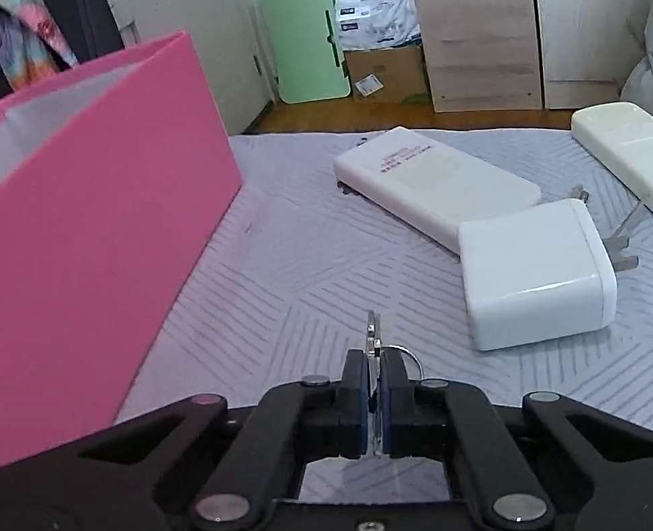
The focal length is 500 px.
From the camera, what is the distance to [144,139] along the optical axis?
22.9 centimetres

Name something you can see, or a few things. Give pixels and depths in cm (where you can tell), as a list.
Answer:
- small metal ring (402,355)
- white plug-in charger (533,280): 16.4 cm
- pink box (38,212): 16.7 cm
- thin clear flat tag (373,335)

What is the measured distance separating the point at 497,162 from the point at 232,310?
0.170 meters

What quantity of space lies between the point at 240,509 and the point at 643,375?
0.157 m

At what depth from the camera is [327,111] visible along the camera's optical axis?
223.4 cm

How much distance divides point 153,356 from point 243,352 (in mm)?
47

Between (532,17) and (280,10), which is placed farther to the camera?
(280,10)

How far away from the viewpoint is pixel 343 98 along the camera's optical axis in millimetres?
2300

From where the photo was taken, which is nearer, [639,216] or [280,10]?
[639,216]

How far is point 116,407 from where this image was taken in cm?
20.3

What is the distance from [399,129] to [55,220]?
0.693 ft

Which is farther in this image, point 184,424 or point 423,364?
point 423,364

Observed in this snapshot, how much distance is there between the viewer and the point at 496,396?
0.167 m

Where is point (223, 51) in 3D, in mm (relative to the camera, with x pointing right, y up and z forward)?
(-469, 934, 2058)

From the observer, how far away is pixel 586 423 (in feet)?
0.258

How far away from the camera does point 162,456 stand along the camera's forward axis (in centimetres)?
7.1

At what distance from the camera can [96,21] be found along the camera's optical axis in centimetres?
81.6

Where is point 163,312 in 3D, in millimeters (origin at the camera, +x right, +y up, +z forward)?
(-81, -24, 243)
